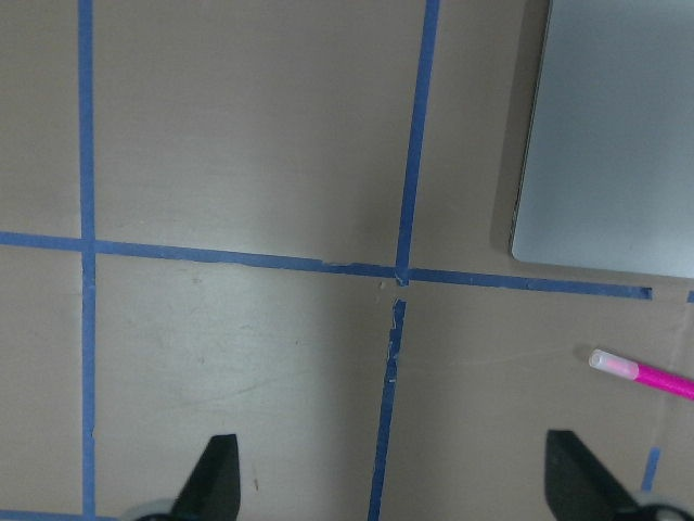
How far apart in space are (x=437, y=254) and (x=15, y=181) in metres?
0.320

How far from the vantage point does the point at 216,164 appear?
374 mm

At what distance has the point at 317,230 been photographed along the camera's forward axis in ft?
1.270

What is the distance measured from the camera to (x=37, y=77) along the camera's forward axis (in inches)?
14.00

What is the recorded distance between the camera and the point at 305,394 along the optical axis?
413mm

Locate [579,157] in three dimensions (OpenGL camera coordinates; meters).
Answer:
(0.172, 0.078, -0.377)

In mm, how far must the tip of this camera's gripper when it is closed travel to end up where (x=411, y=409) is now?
271

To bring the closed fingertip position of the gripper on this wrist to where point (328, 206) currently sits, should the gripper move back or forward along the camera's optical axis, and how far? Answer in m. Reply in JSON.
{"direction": "forward", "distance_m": 0.224}

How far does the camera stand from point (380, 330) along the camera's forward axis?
405 millimetres

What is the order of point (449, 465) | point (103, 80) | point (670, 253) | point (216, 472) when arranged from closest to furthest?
point (216, 472), point (103, 80), point (670, 253), point (449, 465)

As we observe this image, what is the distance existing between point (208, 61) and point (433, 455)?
360 millimetres

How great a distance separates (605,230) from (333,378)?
0.243 meters

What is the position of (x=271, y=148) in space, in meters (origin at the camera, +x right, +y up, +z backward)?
(-0.058, 0.085, -0.373)

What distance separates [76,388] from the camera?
403mm

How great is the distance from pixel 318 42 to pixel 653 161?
0.869 feet

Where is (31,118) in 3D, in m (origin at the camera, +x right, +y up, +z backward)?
(-0.229, 0.104, -0.361)

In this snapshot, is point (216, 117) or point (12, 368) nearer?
point (216, 117)

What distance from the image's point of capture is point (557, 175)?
14.94 inches

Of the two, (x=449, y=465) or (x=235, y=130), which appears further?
(x=449, y=465)

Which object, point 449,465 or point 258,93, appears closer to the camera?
point 258,93

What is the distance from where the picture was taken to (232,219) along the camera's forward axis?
382 millimetres

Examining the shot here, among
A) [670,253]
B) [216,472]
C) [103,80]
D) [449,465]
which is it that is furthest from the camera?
[449,465]

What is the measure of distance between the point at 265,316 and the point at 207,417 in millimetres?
99

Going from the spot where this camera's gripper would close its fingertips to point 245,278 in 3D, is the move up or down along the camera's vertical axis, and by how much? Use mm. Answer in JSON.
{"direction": "up", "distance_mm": 45}

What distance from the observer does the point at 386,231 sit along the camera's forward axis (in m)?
0.390

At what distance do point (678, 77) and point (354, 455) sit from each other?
0.386 metres

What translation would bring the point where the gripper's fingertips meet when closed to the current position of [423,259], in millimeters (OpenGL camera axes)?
(45, 59, -235)
